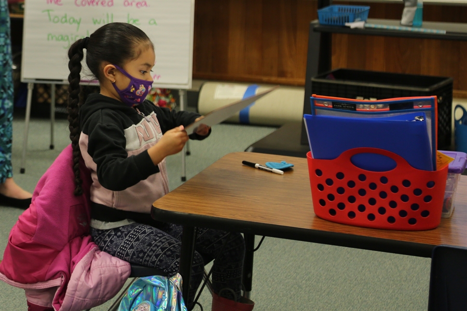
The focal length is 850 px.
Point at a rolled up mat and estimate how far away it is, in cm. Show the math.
Pixel: (260, 110)
Opposite edges: (198, 97), (302, 109)
Span in the image = sqrt((302 - 198)^2 + (109 - 97)^2) = 105 px
Actual span ≈ 58.9 cm
Depth = focal length * actual span / span in the image = 850 * 58.9 / 105 = 476.8 cm
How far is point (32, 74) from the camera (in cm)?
372.6
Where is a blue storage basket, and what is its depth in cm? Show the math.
Pixel: (342, 14)
Opposite edges: (318, 16), (369, 11)
Span in the image = sqrt((369 - 318)^2 + (16 - 11)^2) = 51 px
Actual span ≈ 18.8 cm
Depth = focal length * actual span / span in the image = 850 * 18.8 / 51 = 313.3 cm
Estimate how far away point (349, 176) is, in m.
1.767
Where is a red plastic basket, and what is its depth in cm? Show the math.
Pixel: (377, 193)
Opposite edges: (311, 184), (441, 201)
Span in the image = sqrt((441 - 311)^2 + (201 - 184)^2) = 131 px
Actual span ≈ 27.3 cm
Depth = focal length * actual span / span in the image = 850 * 27.3 / 131 = 177.1 cm
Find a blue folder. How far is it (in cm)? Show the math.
Pixel: (372, 136)
Opposite edges: (307, 134), (430, 145)
Span in the image = sqrt((430 - 307)^2 + (145 - 134)^2) = 123 px
Actual span ≈ 25.0 cm
Depth = focal length * actual span / span in the image = 850 * 25.0 / 123 = 172.8 cm
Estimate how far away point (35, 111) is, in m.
4.963
